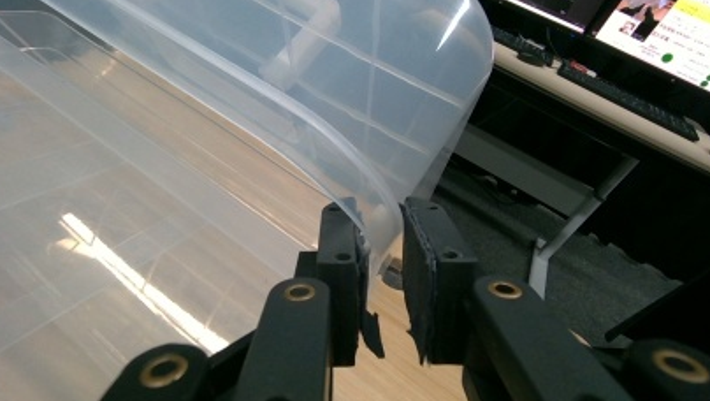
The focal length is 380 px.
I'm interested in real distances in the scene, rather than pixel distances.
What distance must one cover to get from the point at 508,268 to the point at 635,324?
0.563 metres

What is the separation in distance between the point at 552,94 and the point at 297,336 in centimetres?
108.8

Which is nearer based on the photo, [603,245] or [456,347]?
[456,347]

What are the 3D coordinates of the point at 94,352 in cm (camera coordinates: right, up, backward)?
(-13.7, -8.0, -19.7)

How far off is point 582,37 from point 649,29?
0.186m

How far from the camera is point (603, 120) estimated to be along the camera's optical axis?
0.946 m

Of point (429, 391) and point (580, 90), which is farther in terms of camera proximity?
point (580, 90)

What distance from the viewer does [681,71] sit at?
4.184 ft

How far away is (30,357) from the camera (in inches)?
7.47

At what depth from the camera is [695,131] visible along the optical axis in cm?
119.7

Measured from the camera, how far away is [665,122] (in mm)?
1165

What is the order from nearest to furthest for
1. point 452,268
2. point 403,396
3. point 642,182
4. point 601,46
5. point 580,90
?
point 452,268, point 403,396, point 580,90, point 601,46, point 642,182

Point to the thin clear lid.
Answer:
(327, 80)

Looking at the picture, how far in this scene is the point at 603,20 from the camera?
129.8 centimetres

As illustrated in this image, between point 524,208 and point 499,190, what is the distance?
0.514 feet

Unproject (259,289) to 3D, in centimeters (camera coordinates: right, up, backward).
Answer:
(-5.7, -5.3, -22.8)

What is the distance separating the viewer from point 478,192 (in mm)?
2039

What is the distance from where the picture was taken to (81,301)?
209mm
